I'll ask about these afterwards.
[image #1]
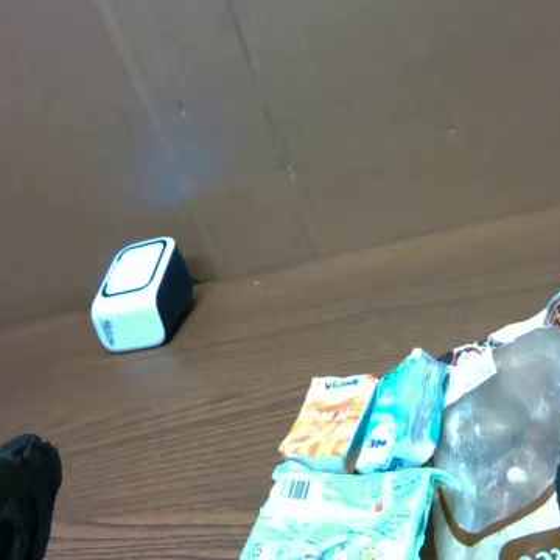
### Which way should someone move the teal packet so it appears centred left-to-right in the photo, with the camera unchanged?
left

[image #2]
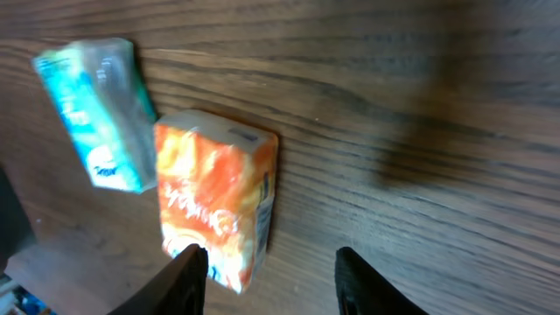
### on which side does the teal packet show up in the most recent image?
left

